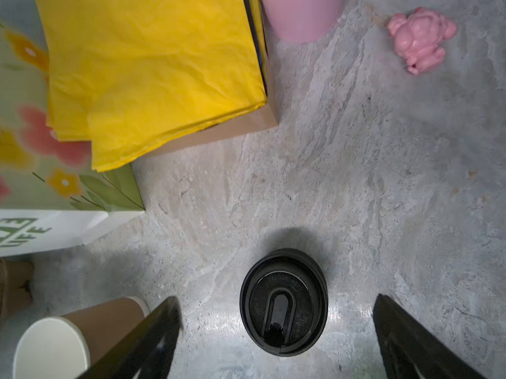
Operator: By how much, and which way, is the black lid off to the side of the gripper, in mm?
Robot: right: 9 mm
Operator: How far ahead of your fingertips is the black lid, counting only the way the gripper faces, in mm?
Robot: 81 mm
